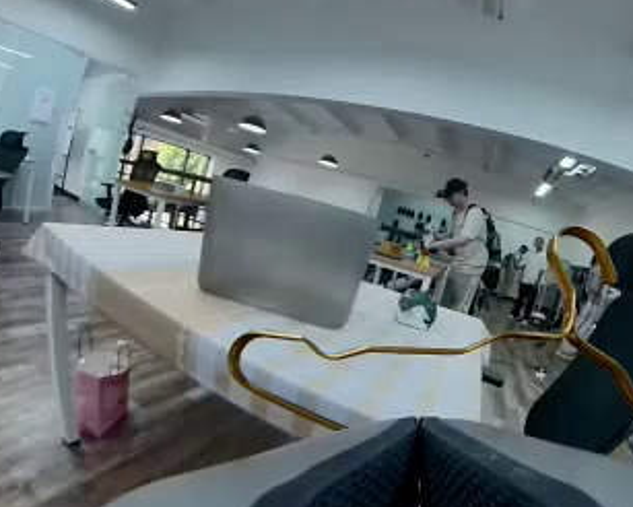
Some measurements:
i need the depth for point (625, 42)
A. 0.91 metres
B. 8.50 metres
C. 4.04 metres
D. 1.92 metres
D
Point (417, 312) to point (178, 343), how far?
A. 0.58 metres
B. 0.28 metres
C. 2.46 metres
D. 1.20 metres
A
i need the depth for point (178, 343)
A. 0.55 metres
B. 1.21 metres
A
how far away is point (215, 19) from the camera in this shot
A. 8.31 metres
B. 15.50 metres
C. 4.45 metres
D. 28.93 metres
C
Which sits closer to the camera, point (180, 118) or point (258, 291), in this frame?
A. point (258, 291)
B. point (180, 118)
A
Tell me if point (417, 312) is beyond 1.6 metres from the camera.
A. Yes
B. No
B
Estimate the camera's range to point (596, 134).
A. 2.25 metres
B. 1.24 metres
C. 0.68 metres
A
